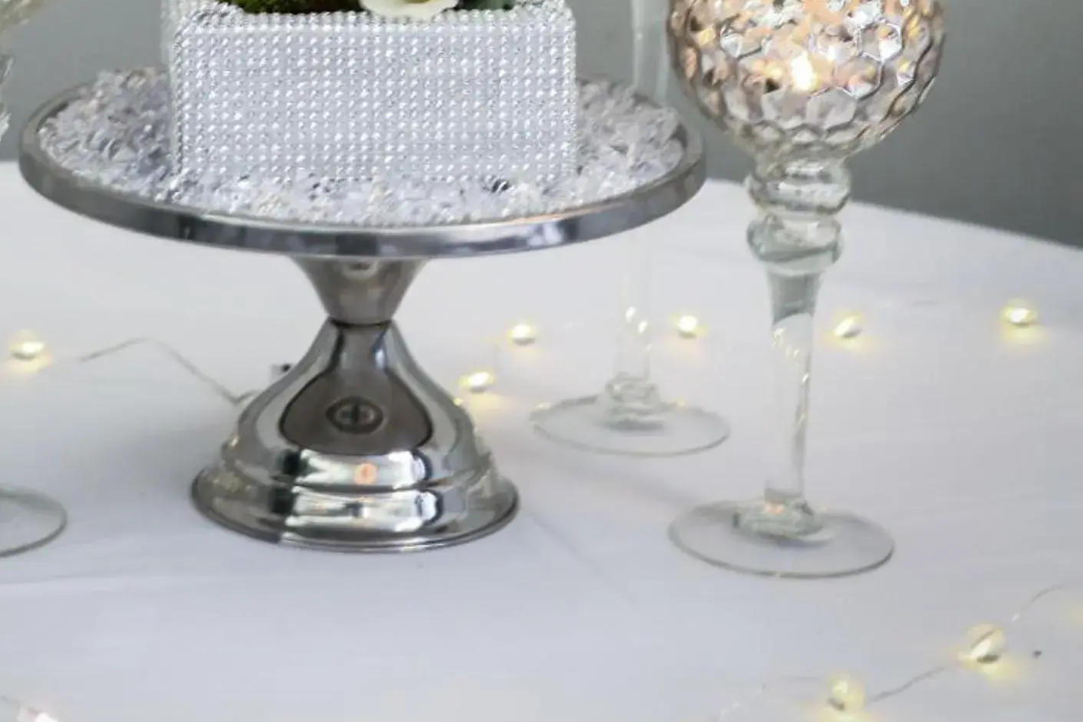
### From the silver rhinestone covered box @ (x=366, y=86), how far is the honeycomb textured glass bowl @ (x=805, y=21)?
about 21.6 cm

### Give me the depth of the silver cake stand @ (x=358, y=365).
about 207.3 cm

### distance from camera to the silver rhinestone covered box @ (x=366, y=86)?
about 202.0 cm

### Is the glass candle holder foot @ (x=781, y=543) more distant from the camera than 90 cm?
yes

